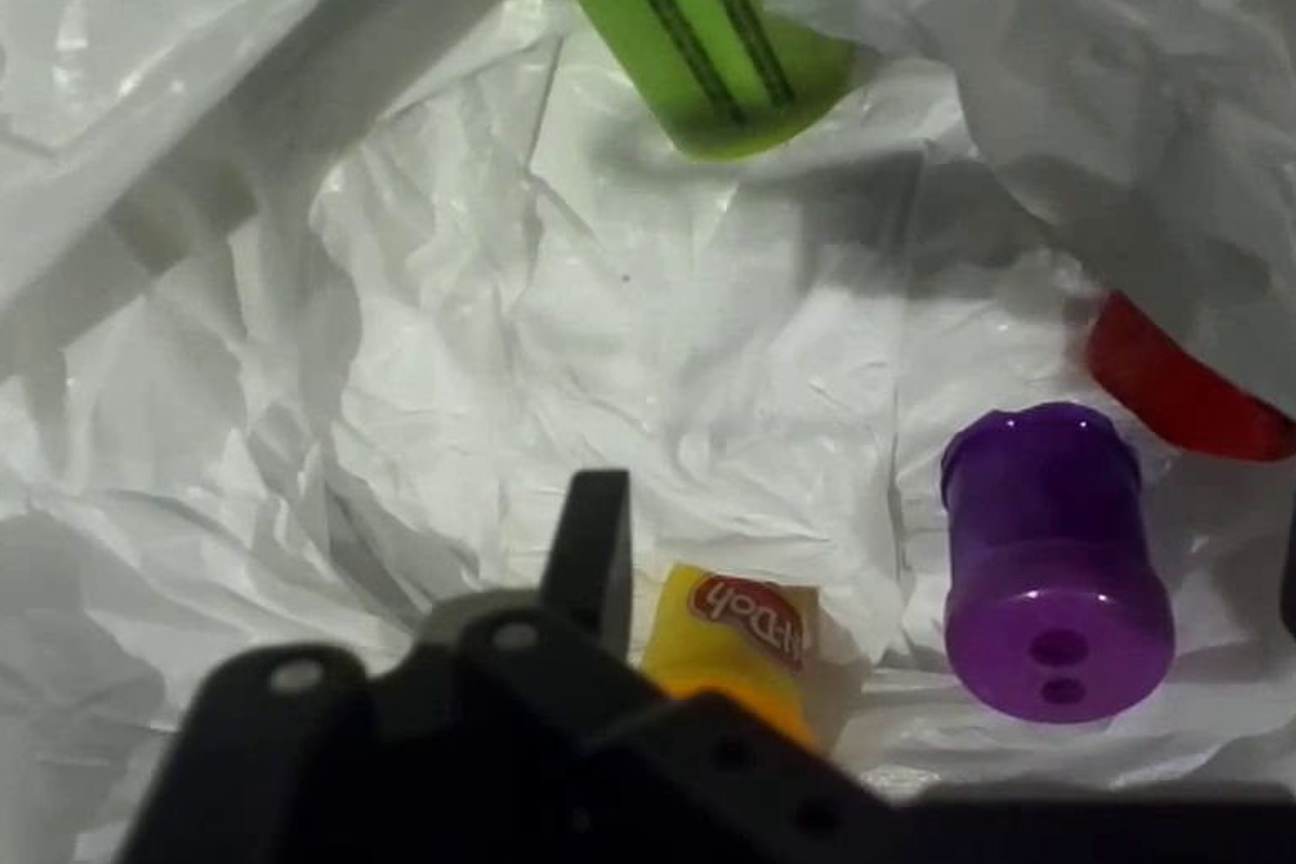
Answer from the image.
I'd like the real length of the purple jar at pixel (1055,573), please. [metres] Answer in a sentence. Physically, the purple jar at pixel (1055,573) is about 0.069 m in length.
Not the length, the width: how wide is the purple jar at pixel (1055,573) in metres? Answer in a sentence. The breadth of the purple jar at pixel (1055,573) is about 0.041 m.
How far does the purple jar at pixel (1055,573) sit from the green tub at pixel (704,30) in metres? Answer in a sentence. A straight line from the green tub at pixel (704,30) to the purple jar at pixel (1055,573) would be 0.127 m long.
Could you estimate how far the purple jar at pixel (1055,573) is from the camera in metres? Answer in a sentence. The estimated depth of the purple jar at pixel (1055,573) from the camera is 0.244 m.
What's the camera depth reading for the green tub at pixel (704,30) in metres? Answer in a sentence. From the lens, the green tub at pixel (704,30) is about 0.197 m away.
